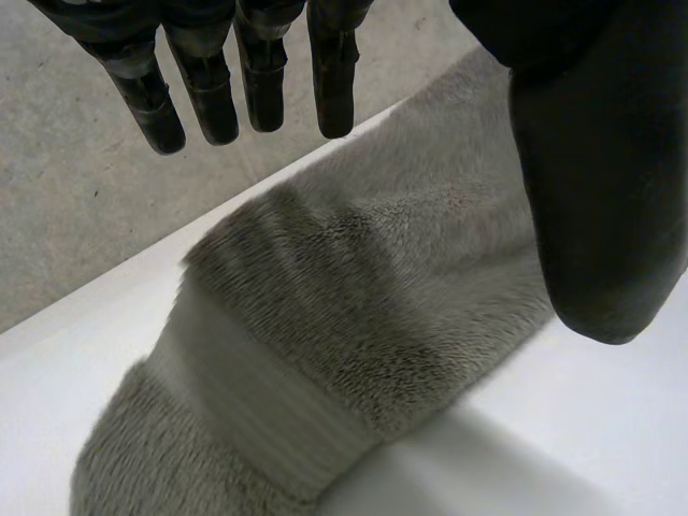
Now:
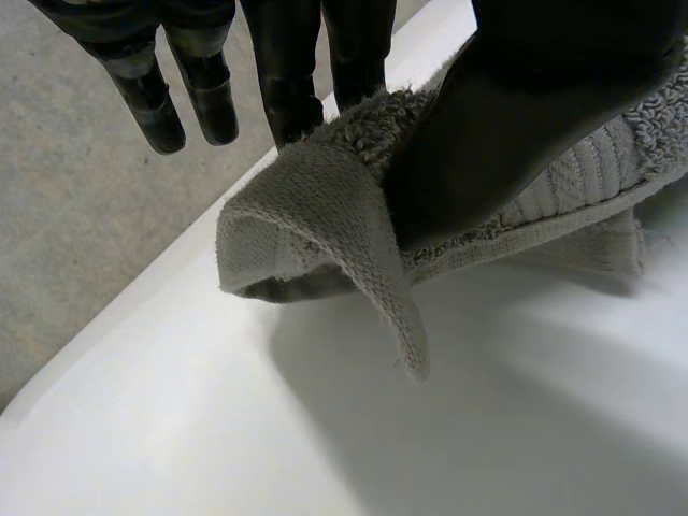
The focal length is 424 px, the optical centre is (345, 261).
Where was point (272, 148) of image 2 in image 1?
[222, 204]
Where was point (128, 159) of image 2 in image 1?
[78, 188]
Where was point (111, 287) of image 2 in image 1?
[29, 305]
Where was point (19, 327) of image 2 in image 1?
out of view
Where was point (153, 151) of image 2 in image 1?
[105, 185]
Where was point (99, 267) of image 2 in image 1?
[22, 284]
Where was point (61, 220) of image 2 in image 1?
out of view
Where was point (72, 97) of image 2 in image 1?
[37, 123]
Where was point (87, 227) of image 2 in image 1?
[20, 244]
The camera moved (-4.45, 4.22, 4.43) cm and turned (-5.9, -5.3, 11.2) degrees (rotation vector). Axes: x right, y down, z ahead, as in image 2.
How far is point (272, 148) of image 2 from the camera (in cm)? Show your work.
Match in image 1: (222, 204)
Lens distortion: small
Corrected for the turn = (222, 204) rotated by (5.9, 5.3, -11.2) degrees = (249, 182)
Parallax in y = 182 - 148 = 34 px
Pixels from centre = 182 - 261 = -79 px
Depth = (focal length * move down - pixels from centre * move ahead) / parallax = (424 * 4.22 - (-79) * 4.43) / 34 = (1789.28 - (-349.97)) / 34 = 2139.25 / 34 = 62.9 cm
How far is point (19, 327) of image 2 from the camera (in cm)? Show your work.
Match in image 1: out of view, so can't triangulate
Estimated depth ≈ 53.1 cm
